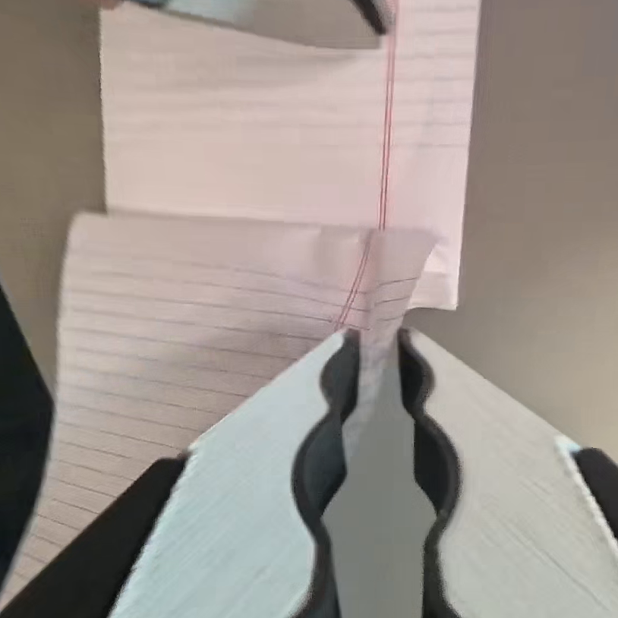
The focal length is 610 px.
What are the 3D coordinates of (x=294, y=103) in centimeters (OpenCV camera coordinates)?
(-0.2, -6.3, 21.2)

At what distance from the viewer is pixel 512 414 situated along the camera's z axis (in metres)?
0.10

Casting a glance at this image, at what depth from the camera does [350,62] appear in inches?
8.10

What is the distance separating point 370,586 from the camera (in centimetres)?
20.4

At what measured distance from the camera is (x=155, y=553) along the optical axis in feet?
0.26

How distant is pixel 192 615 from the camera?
68 millimetres

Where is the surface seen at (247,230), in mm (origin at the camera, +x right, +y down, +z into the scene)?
(-18, -24, 219)

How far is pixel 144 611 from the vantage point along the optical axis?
0.07 meters

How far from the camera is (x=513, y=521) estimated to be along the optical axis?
0.08 m

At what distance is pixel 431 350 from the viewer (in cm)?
12.3

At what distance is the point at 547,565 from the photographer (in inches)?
2.76
